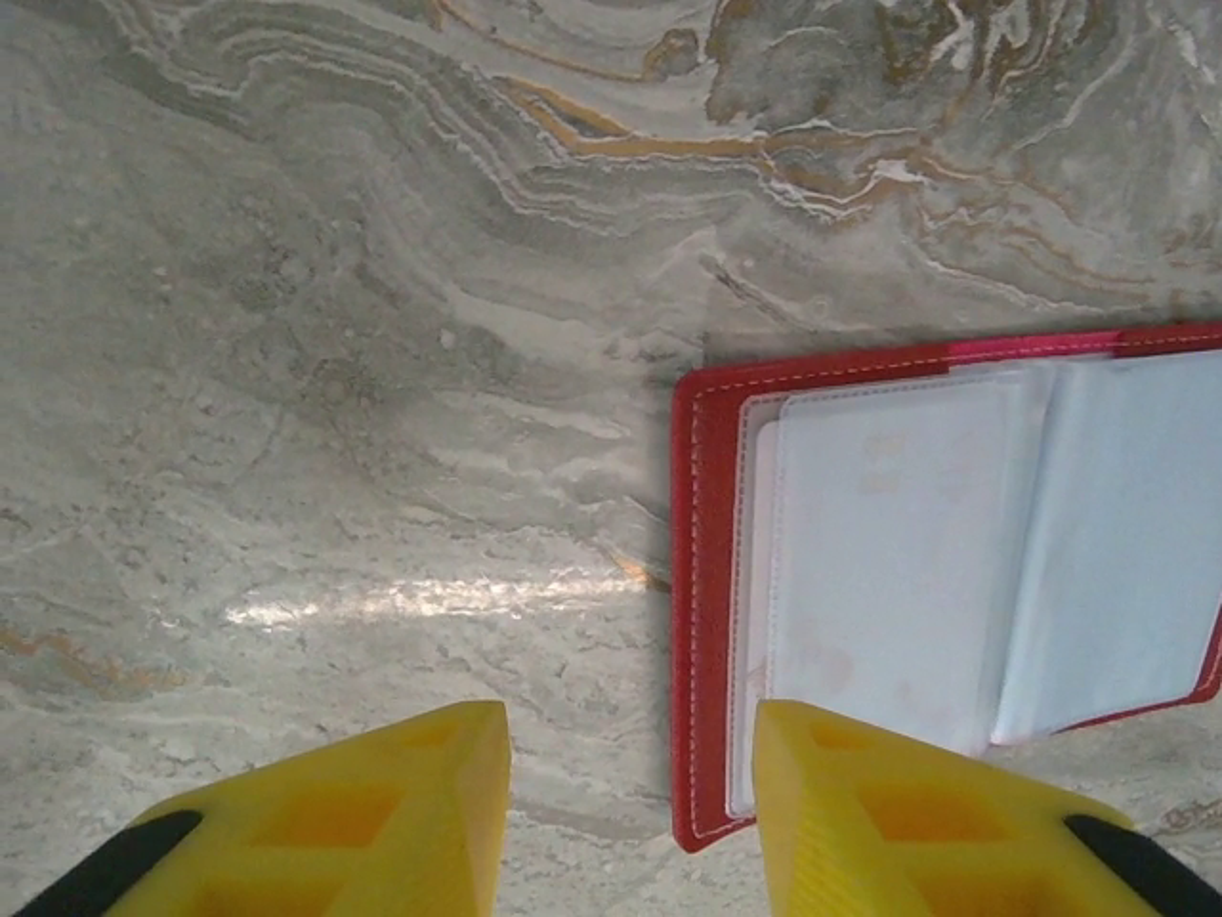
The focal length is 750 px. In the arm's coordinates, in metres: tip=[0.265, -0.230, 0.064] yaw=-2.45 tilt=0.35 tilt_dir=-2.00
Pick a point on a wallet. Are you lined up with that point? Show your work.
Wallet: pixel (951, 545)
Where the gripper would land: (546, 574)
Error right in the image ≈ 0.085 m
Error up in the image ≈ -0.003 m
Image right, in the arm's axes = (cos(yaw), sin(yaw)) = (cos(-2.45), sin(-2.45)) = (-0.770, -0.638)
Image up, in the arm's axes = (-sin(yaw), cos(yaw)) = (0.638, -0.770)
Move = error right · image right + error up · image up = 0.085 · (-0.770, -0.638) + (-0.003) · (0.638, -0.770) = (-0.067, -0.052) m
New position = tip + move = (0.265, -0.230) + (-0.067, -0.052) = (0.198, -0.282) m
Length of the move = √((-0.067)² + (-0.052)²) = 0.085 m
Lined up (within 0.02 m)? 0.085 ≥ 0.02, so no
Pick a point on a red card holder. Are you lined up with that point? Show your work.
Red card holder: pixel (711, 396)
Where the gripper would land: (546, 574)
Error right in the image ≈ 0.028 m
Error up in the image ≈ 0.034 m
Image right, in the arm's axes = (cos(yaw), sin(yaw)) = (cos(-2.45), sin(-2.45)) = (-0.770, -0.638)
Image up, in the arm's axes = (-sin(yaw), cos(yaw)) = (0.638, -0.770)
Move = error right · image right + error up · image up = 0.028 · (-0.770, -0.638) + 0.034 · (0.638, -0.770) = (0.000, -0.044) m
New position = tip + move = (0.265, -0.230) + (0.000, -0.044) = (0.265, -0.274) m
Length of the move = √(0.000² + (-0.044)²) = 0.044 m
Lined up (within 0.02 m)? 0.044 ≥ 0.02, so no
